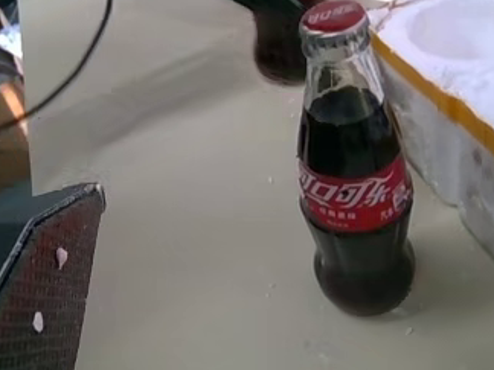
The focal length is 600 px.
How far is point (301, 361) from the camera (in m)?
0.323
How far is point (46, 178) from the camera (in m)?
0.484
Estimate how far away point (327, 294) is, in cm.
33.2
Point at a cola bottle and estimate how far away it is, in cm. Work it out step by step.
Pixel: (357, 188)
Edges: (299, 161), (403, 155)
Size in the image = √((403 − 299)² + (161 − 155)²) = 104 px
True size ≈ 4.7 cm
Depth = focal length × true size / size in the image = 600 × 4.7 / 104 = 27.1 cm
